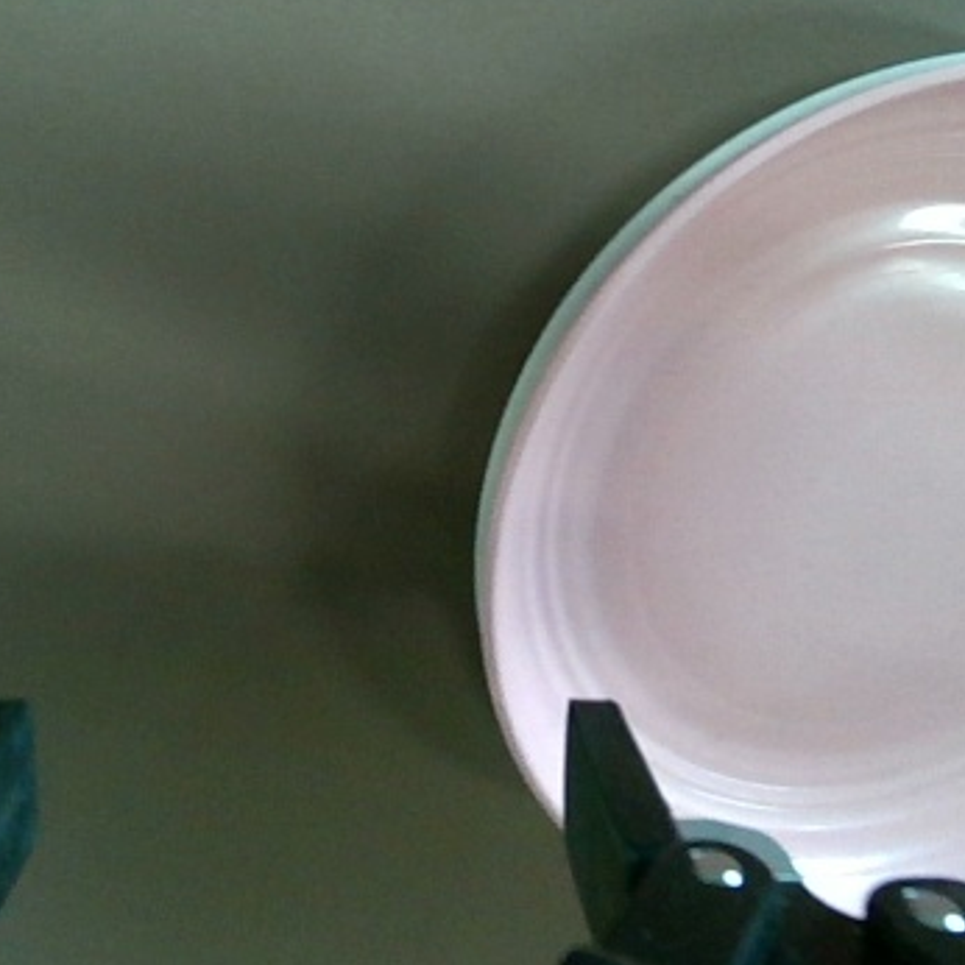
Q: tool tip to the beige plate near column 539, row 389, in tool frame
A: 45 mm to the right / 46 mm up / 54 mm forward
